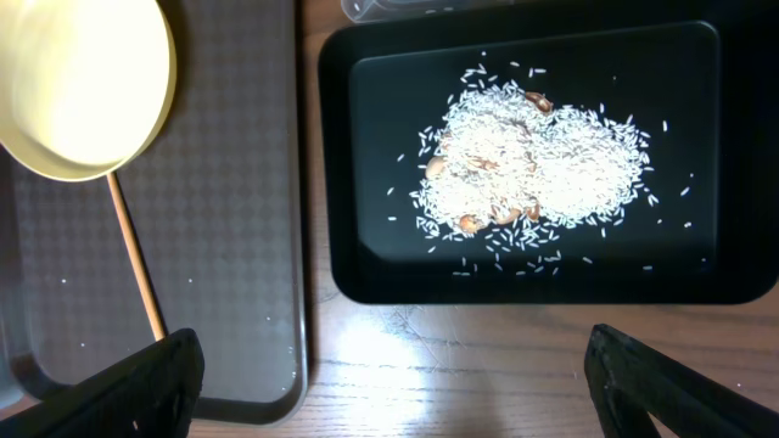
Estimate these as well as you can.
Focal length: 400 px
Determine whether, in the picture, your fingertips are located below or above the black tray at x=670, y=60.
Below
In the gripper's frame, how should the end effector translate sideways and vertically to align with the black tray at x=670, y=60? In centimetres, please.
Right by 18.5 cm; up by 5.8 cm
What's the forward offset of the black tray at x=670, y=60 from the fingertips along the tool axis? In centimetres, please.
About 20.6 cm
